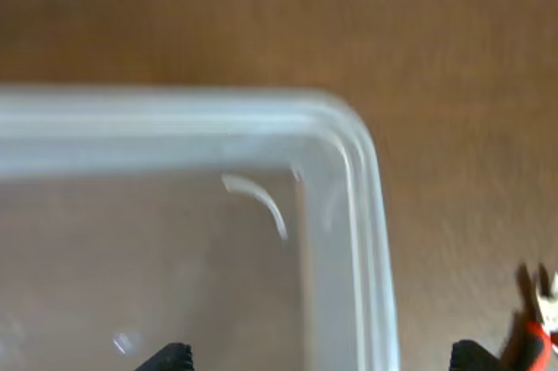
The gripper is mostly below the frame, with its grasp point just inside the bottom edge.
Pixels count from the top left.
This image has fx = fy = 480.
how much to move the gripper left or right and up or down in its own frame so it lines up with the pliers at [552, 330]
right 120 mm, down 98 mm
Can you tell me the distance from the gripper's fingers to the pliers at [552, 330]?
197 mm
